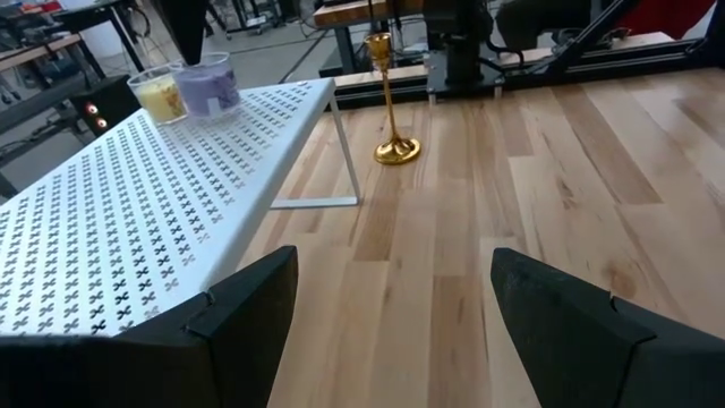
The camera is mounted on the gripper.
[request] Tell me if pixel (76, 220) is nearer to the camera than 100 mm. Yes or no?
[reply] No
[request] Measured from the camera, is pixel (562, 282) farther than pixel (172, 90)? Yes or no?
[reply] No
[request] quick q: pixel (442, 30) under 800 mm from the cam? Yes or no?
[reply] Yes
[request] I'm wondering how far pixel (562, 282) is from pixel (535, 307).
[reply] ~9 mm
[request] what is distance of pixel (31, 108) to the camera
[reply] ~2873 mm
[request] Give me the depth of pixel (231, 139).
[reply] ~308 mm
